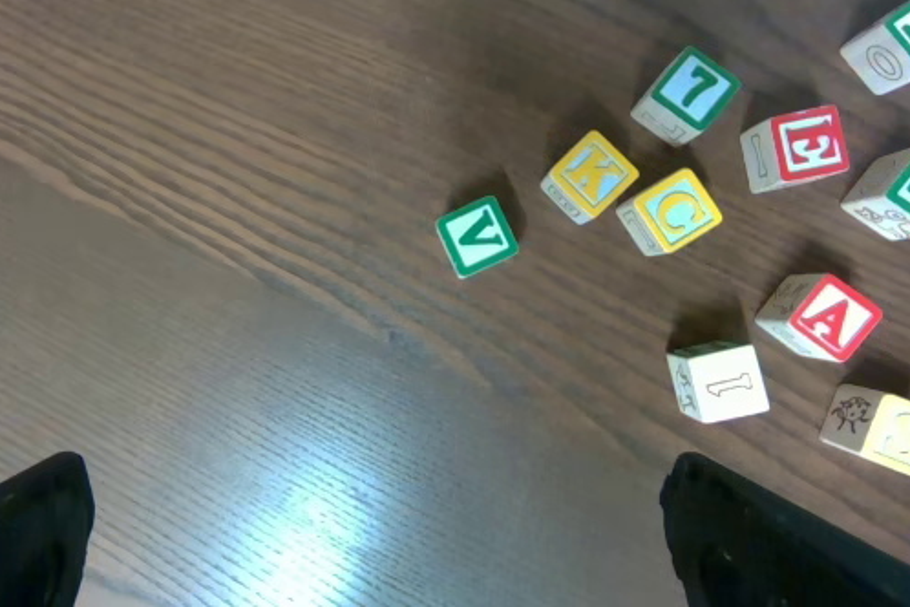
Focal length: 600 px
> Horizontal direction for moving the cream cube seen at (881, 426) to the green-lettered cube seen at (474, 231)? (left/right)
left
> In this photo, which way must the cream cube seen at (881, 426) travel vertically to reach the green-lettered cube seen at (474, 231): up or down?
up
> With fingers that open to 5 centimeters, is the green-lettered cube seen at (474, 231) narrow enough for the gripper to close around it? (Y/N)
Y.
